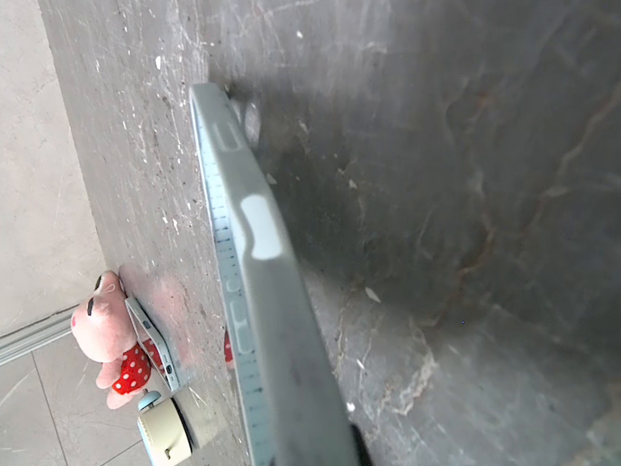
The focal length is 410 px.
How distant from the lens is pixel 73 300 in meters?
0.898

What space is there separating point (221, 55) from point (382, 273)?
9.7 cm

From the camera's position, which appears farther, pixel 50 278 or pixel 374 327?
pixel 50 278

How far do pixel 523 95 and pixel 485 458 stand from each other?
0.088m

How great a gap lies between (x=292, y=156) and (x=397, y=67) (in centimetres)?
5.5

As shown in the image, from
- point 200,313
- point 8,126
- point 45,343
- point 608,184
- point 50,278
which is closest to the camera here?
point 608,184

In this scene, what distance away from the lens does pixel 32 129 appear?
1.902 ft

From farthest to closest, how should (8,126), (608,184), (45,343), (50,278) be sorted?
(45,343)
(50,278)
(8,126)
(608,184)

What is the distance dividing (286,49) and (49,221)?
734 millimetres

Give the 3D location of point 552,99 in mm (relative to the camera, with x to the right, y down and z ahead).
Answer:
(40, -21, 65)

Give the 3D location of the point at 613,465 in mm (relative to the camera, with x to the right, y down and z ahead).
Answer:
(59, 42, 80)

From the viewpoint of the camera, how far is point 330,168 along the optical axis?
121mm

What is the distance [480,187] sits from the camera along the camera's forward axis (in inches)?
3.24

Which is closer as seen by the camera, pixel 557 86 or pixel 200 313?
pixel 557 86

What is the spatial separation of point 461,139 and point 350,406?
11.6 cm

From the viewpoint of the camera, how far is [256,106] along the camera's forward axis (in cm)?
14.4

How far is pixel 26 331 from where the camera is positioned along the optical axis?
86.9 centimetres

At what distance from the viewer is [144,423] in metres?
0.607

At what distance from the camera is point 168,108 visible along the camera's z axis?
0.722ft

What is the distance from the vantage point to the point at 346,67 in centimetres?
10.2

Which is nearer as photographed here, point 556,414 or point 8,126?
point 556,414

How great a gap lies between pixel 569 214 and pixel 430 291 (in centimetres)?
4.2

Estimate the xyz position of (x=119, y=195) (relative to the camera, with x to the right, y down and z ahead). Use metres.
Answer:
(-0.198, -0.037, 0.432)
